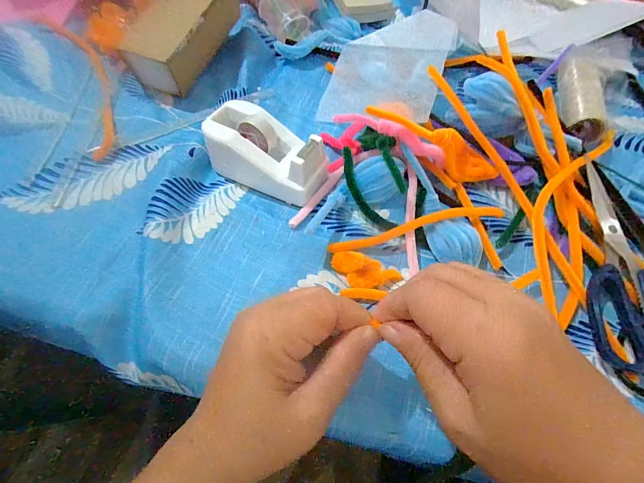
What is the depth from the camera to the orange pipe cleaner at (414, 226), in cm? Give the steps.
Opposite edges: (327, 248), (499, 208)
True size across the line of sight ≈ 14.0 cm
Size in the image = sqrt((499 - 327)^2 + (248 - 208)^2) = 177 px
Focal length ≈ 330 px
Depth = focal length * true size / size in the image = 330 * 14.0 / 177 = 26.1 cm
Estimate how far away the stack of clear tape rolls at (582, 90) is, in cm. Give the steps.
Opposite edges: (575, 47), (582, 141)
True size across the line of sight ≈ 10.1 cm
Size in the image = sqrt((582 - 575)^2 + (141 - 47)^2) = 94 px
Depth = focal length * true size / size in the image = 330 * 10.1 / 94 = 35.5 cm
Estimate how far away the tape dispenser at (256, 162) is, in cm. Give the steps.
Opposite edges: (203, 121), (323, 183)
True size across the line of sight ≈ 11.4 cm
Size in the image = sqrt((323 - 203)^2 + (183 - 121)^2) = 135 px
Depth = focal length * true size / size in the image = 330 * 11.4 / 135 = 27.9 cm
